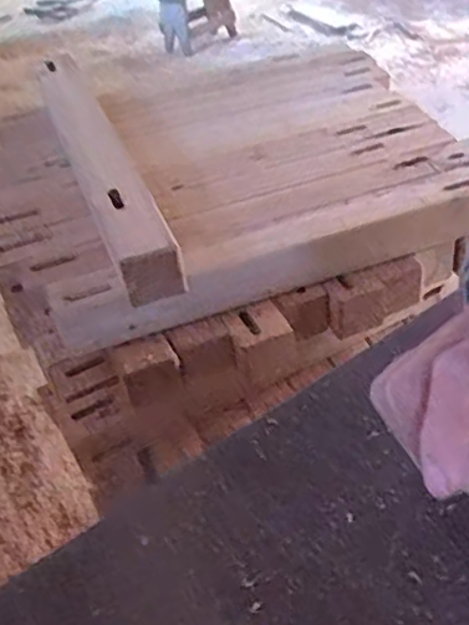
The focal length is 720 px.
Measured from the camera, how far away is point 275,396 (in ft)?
2.34

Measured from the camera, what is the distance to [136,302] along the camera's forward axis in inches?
23.38

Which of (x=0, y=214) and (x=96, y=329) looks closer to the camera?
(x=96, y=329)

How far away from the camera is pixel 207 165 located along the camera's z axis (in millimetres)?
772

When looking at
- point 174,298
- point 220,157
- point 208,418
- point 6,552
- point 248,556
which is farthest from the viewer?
point 6,552

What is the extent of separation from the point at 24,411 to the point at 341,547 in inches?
52.54

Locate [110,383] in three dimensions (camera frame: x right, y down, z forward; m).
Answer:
(-0.117, 0.067, 0.677)

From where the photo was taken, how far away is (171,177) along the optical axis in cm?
74.9

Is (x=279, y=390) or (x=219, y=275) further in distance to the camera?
(x=279, y=390)

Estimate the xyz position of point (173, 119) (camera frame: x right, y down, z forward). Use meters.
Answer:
(-0.071, -0.225, 0.846)

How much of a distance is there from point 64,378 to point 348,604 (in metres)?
0.45

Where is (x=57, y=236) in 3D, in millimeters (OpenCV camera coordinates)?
(-168, -72, 693)

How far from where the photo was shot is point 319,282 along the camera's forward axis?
26.53 inches

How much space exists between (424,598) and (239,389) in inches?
16.06

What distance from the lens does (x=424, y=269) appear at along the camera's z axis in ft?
2.33

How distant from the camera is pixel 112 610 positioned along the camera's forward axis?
31.1cm

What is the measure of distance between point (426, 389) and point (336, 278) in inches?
16.42

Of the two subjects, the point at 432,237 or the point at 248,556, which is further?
the point at 432,237

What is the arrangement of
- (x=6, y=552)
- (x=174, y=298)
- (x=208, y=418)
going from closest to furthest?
(x=174, y=298) < (x=208, y=418) < (x=6, y=552)

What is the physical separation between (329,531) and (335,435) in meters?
0.06

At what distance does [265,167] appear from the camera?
30.23 inches

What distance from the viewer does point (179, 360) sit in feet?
2.18

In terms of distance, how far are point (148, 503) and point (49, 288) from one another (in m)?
0.30
